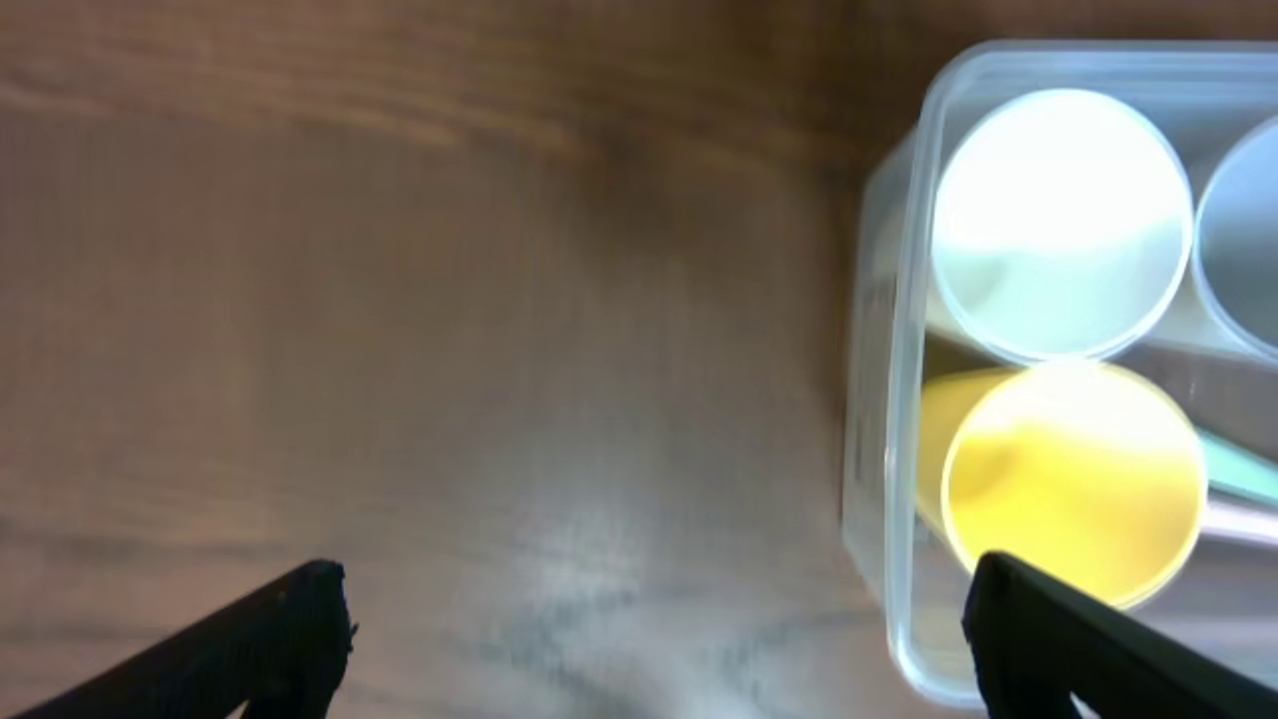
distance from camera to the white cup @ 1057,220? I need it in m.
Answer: Approximately 0.190 m.
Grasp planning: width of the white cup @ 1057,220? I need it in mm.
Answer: roughly 73 mm
